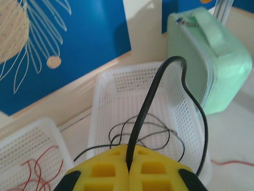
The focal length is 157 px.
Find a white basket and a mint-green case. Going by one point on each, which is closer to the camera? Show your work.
White basket: at (131, 81), depth ≈ 53.7 cm
Mint-green case: at (214, 59), depth ≈ 30.9 cm
Depths: 30.9 < 53.7
Answer: mint-green case
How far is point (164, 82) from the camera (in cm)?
53.1
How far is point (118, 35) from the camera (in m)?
0.46
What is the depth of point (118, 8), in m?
0.40
